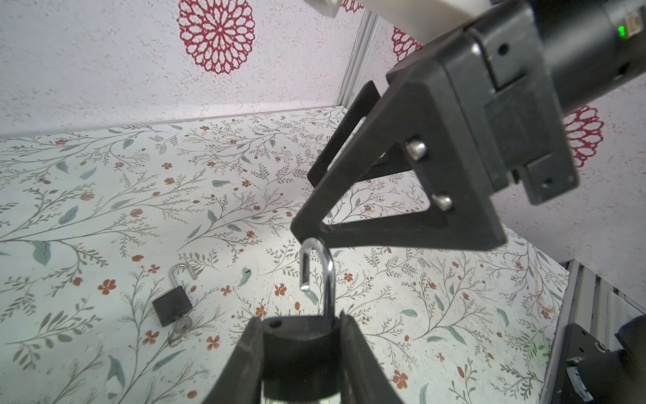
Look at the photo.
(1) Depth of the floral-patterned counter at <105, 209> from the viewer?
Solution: 0.322 metres.
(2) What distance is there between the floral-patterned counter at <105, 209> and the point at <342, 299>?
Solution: 0.355 metres.
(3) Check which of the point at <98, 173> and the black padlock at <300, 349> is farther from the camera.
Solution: The point at <98, 173>.
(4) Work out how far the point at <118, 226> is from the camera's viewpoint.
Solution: 0.310 metres.
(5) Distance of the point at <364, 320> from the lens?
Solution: 0.299 metres.
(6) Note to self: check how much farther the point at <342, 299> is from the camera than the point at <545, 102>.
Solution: 0.243 metres.
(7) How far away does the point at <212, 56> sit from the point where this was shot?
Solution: 0.521 metres.
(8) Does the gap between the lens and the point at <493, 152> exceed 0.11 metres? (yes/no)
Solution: No.
